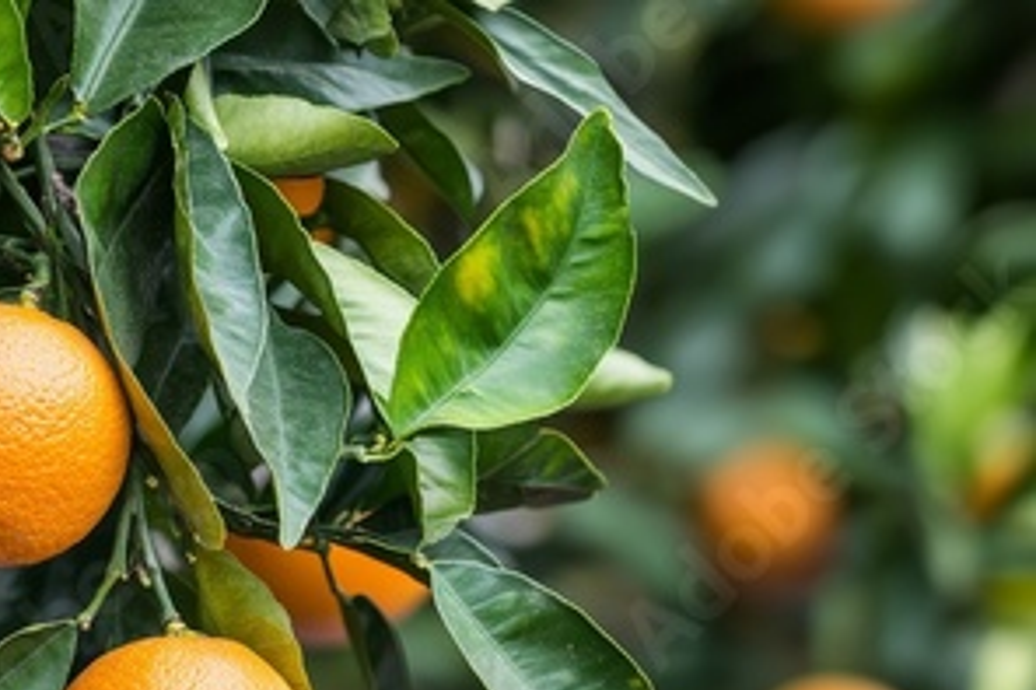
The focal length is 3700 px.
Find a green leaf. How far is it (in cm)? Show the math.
Pixel: (148, 302)
Edge pixels: (113, 127), (194, 537)
Size in the image = sqrt((194 - 113)**2 + (537 - 127)**2) = 418 px
Real size ~ 10.5 cm
Depth = focal length * real size / size in the image = 3700 * 10.5 / 418 = 92.9 cm
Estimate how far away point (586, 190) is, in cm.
93.8
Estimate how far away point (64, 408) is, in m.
0.902
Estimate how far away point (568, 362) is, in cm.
94.9
